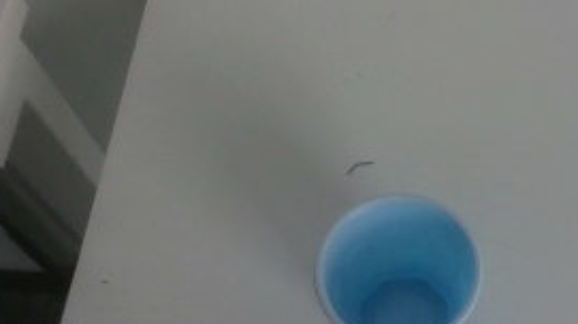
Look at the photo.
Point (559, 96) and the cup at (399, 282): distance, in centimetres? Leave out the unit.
14.4
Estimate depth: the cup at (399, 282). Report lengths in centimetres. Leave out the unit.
49.3
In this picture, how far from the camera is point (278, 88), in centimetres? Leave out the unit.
56.9
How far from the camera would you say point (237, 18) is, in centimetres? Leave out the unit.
59.9
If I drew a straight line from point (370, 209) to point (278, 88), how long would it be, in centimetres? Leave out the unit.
16.2
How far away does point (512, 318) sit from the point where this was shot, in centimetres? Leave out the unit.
48.1
